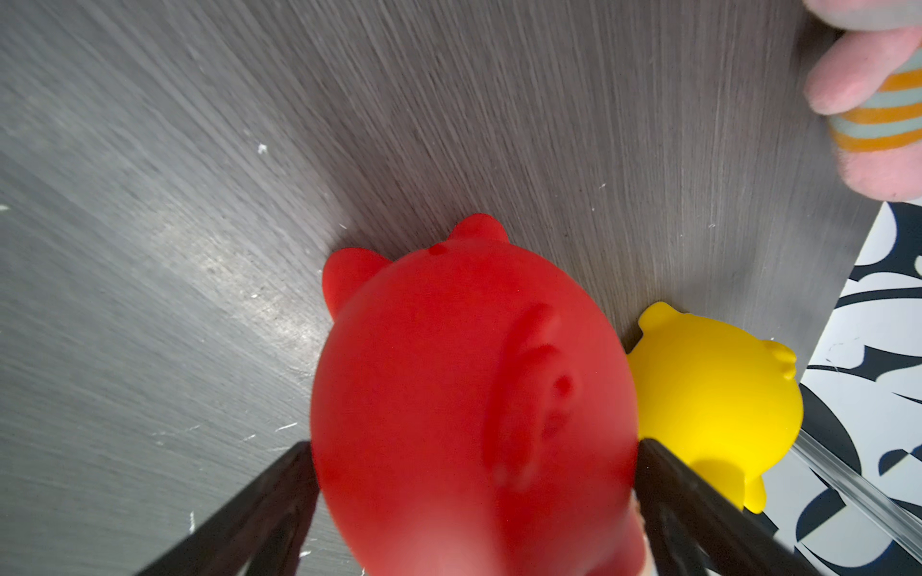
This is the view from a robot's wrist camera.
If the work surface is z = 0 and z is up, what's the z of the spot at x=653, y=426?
about 5.5 centimetres
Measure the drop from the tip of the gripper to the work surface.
about 8.3 centimetres
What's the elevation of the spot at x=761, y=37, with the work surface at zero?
about 0.0 centimetres
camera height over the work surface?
about 13.2 centimetres
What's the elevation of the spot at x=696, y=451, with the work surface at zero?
about 7.9 centimetres
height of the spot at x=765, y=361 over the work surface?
about 6.8 centimetres
